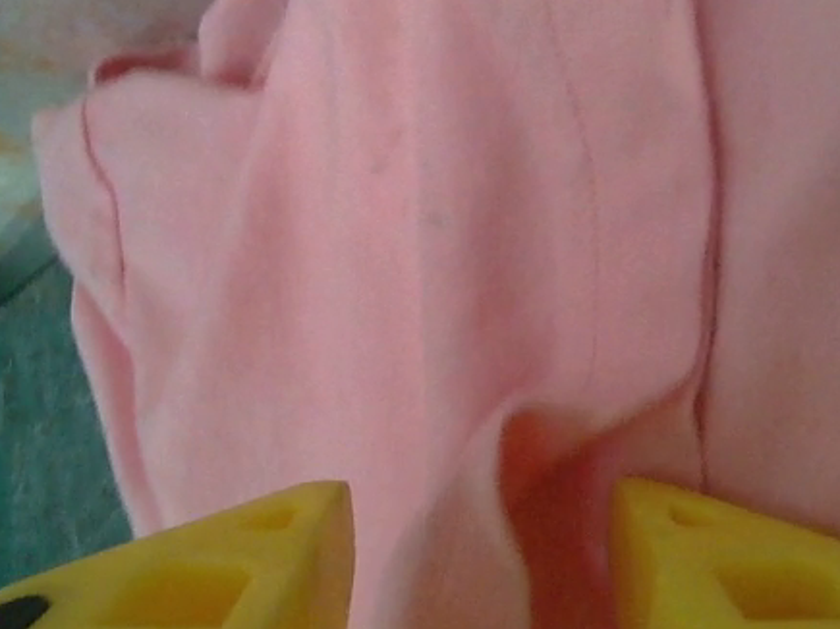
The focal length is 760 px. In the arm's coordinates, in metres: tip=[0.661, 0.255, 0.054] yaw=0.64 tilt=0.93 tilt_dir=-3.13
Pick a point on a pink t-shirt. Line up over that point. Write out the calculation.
Pink t-shirt: pixel (489, 120)
Going straight down, the gripper lands at: (480, 512)
Offset right in the image ≈ -0.003 m
Offset up in the image ≈ 0.050 m
Image right, in the arm's axes = (cos(yaw), sin(yaw)) = (cos(0.64), sin(0.64)) = (0.802, 0.597)
Image up, in the arm's axes = (-sin(yaw), cos(yaw)) = (-0.597, 0.802)
Move = offset right · image right + offset up · image up = -0.003 · (0.802, 0.597) + 0.050 · (-0.597, 0.802) = (-0.032, 0.038) m
Goal = tip + move = (0.661, 0.255) + (-0.032, 0.038) = (0.629, 0.293) m
Length of the move = √((-0.032)² + 0.038²) = 0.050 m
Lined up before moving (within 0.02 m)? 0.050 ≥ 0.02, so no
